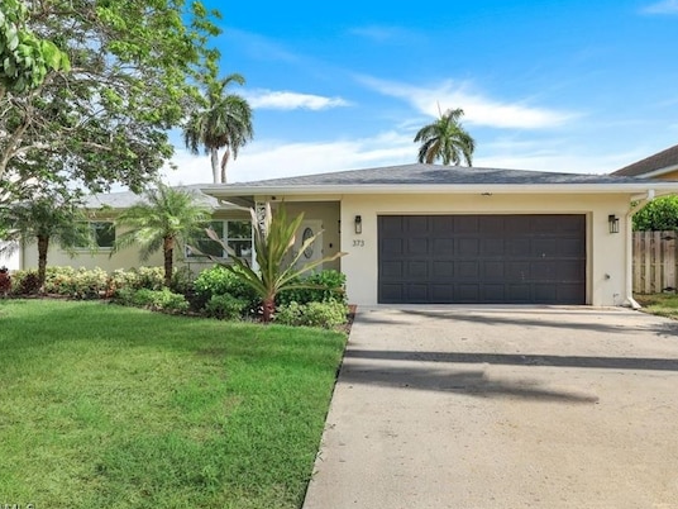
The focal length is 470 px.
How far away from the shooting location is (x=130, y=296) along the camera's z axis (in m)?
10.4

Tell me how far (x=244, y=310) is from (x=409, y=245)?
4.41 m

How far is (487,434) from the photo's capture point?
378 cm

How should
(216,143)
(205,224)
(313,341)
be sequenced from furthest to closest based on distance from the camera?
(216,143)
(205,224)
(313,341)

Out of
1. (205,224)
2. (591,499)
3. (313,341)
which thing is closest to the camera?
(591,499)

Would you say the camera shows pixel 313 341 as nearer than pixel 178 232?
Yes

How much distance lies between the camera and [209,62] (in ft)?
30.4

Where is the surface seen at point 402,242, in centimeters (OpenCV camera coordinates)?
(155, -29, 1137)

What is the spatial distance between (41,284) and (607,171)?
26113mm

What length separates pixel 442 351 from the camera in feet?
21.6

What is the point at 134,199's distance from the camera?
57.7 ft

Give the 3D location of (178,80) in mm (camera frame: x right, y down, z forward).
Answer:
(-2876, -3134, 8599)

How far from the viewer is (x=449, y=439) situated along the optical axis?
12.1ft

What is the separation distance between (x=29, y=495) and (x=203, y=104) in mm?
8343

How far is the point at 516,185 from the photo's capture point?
34.1 ft

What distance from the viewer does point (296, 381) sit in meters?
4.85

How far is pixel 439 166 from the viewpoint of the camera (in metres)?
13.9

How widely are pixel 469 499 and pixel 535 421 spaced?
151 cm

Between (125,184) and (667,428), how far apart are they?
428 inches

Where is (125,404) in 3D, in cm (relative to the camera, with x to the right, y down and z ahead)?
(-190, 134, 427)

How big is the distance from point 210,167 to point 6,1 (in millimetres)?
34694

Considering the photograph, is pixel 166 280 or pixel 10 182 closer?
pixel 10 182

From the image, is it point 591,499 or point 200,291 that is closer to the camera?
point 591,499
